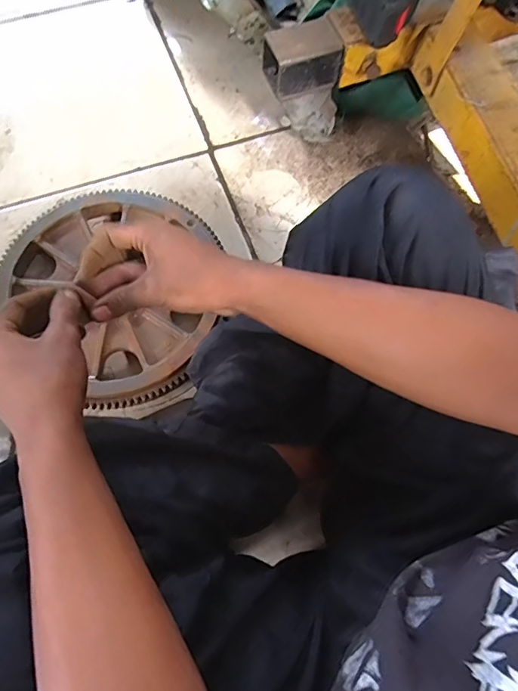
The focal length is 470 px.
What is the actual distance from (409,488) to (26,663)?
313mm

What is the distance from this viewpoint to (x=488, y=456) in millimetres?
424

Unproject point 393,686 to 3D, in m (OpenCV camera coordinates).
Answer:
(0.076, 0.191, 0.264)

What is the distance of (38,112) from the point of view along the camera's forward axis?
786 millimetres

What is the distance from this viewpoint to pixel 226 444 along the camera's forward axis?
0.455 metres

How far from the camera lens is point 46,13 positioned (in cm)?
89.9

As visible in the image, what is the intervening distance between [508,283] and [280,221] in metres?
0.394

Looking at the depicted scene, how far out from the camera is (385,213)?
0.400 metres

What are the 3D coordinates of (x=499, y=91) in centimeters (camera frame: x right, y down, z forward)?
(31.0, -32.7, 60.8)

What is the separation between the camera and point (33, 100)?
79.6 cm

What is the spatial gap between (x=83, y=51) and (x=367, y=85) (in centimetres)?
51.1

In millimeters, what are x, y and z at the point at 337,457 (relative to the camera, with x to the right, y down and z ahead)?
(75, 108, 452)

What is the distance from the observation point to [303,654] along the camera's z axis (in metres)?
0.376

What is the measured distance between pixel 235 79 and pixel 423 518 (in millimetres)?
762

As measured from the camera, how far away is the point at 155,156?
0.772m

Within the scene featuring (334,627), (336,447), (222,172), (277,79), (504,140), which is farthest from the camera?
(222,172)

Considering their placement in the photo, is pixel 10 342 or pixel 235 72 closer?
pixel 10 342

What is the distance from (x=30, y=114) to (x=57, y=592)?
0.783 metres

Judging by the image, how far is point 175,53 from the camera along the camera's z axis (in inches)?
33.33

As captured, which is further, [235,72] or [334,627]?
[235,72]

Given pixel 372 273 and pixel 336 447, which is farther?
pixel 336 447

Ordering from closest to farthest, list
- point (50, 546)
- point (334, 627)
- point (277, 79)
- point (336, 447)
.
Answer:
point (50, 546)
point (334, 627)
point (336, 447)
point (277, 79)

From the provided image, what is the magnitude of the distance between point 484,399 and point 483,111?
17.31 inches
